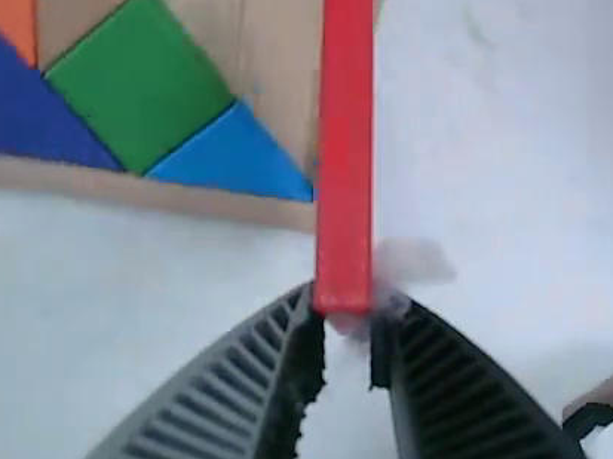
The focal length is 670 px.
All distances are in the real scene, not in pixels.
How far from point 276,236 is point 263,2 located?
7.1 centimetres

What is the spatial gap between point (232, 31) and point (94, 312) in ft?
0.348

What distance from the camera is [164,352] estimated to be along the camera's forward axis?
0.235 meters

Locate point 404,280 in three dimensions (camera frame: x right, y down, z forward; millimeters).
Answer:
(31, 16, 213)

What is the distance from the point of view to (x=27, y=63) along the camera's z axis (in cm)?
18.8

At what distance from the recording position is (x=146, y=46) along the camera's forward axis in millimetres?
183

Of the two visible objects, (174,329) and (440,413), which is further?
(174,329)

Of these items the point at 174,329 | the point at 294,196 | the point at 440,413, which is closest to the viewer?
the point at 440,413

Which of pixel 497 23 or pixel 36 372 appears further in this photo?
pixel 36 372

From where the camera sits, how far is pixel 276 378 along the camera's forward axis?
10.3 centimetres

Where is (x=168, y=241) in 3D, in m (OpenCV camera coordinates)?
(-0.043, 0.004, 0.215)

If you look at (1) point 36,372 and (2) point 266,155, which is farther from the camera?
(1) point 36,372

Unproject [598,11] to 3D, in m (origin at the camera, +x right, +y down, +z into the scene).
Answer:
(0.078, -0.058, 0.169)

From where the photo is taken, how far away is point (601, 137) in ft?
0.605

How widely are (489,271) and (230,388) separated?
0.418 ft

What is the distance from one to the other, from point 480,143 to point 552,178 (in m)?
0.025

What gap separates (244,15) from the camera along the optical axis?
0.178 meters

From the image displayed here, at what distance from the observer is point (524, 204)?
19.6 centimetres

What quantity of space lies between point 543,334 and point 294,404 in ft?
0.453

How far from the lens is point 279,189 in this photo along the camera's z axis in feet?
0.654

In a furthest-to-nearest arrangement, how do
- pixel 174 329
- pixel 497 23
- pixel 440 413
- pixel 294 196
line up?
1. pixel 174 329
2. pixel 294 196
3. pixel 497 23
4. pixel 440 413

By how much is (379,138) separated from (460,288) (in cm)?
5.7

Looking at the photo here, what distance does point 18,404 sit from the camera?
25.2cm
